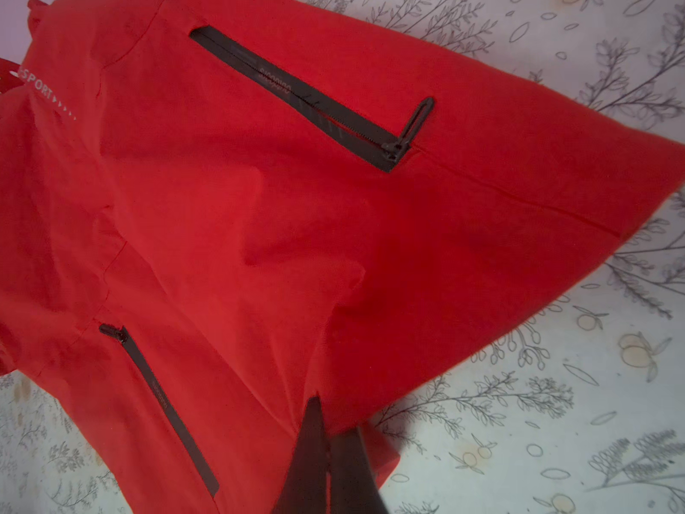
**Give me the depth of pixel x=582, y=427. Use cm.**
Looks like 14.2 centimetres.

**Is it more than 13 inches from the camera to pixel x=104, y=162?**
no

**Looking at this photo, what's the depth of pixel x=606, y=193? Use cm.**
It's about 13.4 centimetres away.

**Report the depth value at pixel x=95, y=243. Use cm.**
Roughly 26.0 centimetres from the viewpoint.

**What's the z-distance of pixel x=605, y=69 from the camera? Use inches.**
Looks like 5.5 inches.

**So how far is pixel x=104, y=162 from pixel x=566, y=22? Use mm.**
Somewhere around 290 millimetres.

